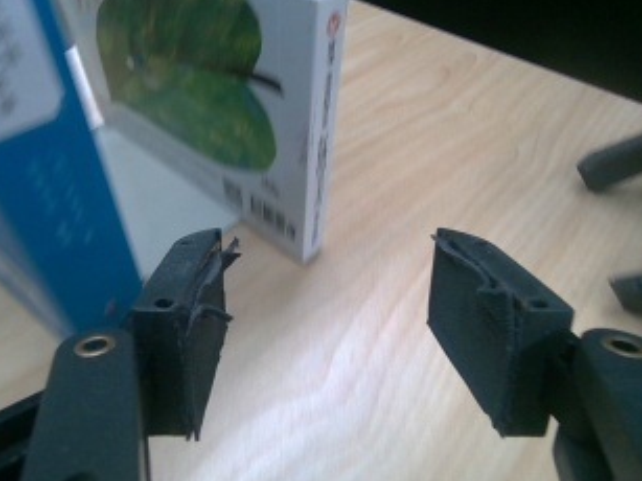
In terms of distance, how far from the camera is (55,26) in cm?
8.9

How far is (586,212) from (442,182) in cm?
8.4

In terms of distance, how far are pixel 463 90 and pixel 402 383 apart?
258mm

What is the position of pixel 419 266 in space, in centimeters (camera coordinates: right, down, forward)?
(5.0, 1.3, 23.9)

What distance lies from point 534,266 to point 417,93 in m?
0.172

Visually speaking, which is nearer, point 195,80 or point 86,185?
point 86,185

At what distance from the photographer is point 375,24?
1.445 ft

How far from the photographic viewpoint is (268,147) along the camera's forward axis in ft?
0.646

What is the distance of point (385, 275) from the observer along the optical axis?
0.233 m

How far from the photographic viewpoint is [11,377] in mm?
175

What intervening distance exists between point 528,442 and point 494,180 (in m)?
0.161

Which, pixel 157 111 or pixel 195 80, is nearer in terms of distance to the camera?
pixel 195 80

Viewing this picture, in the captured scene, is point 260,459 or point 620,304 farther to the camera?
point 620,304

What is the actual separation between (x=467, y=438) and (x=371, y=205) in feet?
0.430

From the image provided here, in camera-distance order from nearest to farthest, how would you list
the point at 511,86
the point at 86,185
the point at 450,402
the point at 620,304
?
the point at 86,185 → the point at 450,402 → the point at 620,304 → the point at 511,86

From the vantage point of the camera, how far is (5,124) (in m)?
0.091

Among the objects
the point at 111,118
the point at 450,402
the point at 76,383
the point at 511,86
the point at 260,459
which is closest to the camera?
the point at 76,383

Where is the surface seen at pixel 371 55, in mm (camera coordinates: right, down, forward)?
(42, -159, 394)

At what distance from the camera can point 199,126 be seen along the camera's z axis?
0.736 feet

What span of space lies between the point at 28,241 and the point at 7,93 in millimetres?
40

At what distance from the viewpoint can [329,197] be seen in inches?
10.49

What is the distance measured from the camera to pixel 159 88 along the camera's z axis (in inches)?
9.04

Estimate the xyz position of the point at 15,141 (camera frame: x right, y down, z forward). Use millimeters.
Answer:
(-68, -22, 95)
